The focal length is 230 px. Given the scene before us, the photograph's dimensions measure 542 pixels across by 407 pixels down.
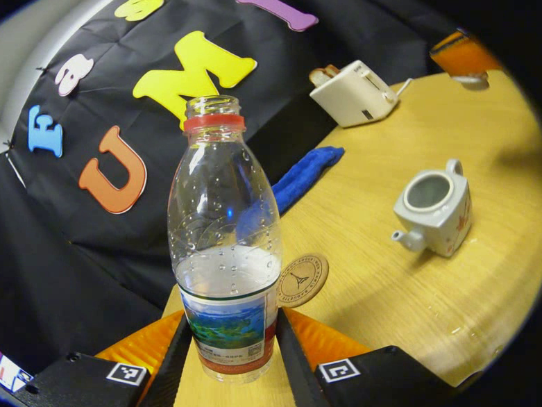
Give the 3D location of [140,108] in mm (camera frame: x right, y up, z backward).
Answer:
(-385, 350, -543)

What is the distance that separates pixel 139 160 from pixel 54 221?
54.5cm

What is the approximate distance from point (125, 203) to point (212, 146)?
0.69 m

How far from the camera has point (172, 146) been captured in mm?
576

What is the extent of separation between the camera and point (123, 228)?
24.76 inches

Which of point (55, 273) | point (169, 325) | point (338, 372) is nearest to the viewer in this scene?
point (338, 372)

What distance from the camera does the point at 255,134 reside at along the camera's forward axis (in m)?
0.58

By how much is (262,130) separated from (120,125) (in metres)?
0.46

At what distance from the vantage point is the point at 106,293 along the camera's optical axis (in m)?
0.60

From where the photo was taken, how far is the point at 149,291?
713 mm

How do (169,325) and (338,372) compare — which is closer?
(338,372)

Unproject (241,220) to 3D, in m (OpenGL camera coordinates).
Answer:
(-0.012, -0.008, -0.092)

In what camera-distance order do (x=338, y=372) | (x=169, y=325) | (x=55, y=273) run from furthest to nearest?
(x=55, y=273) > (x=169, y=325) > (x=338, y=372)

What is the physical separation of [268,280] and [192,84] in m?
0.64

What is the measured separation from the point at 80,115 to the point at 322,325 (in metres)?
0.97

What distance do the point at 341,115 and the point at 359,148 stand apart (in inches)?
5.84

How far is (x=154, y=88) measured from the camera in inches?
20.44

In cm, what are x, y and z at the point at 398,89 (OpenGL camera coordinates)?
(44.7, 43.5, -56.2)

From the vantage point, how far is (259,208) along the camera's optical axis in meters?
0.10

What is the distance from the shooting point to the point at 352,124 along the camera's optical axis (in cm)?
51.8

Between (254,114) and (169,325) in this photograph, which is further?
(254,114)

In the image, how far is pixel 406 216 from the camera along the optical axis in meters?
0.13

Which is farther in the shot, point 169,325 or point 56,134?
point 56,134
